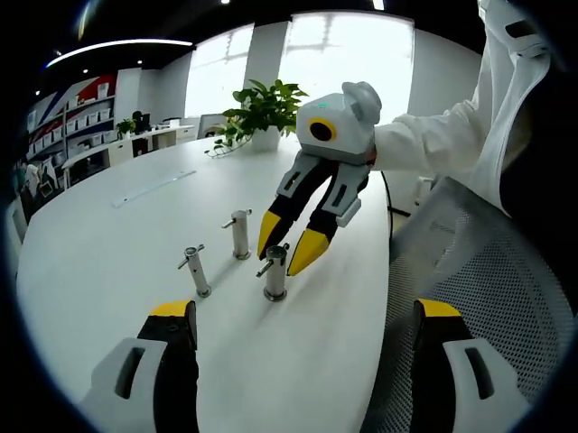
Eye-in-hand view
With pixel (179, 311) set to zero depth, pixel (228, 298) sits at 0.11 m.
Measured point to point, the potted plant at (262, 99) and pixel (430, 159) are 0.79 m apart.
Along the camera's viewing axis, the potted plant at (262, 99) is 0.74 m out.
